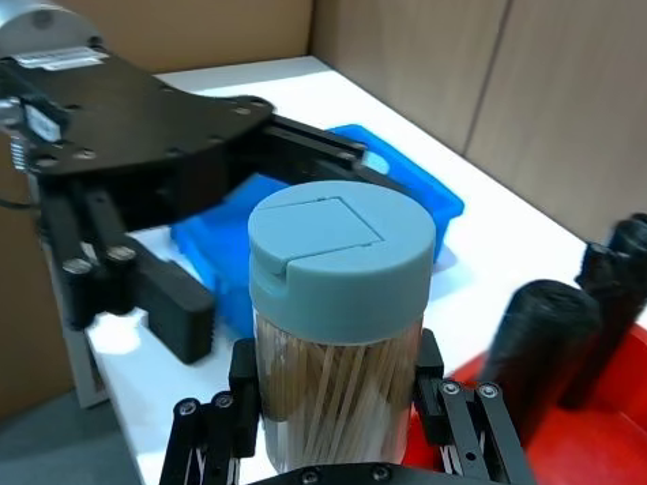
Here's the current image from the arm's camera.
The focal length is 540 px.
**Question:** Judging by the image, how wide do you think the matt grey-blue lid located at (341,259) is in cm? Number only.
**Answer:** 4

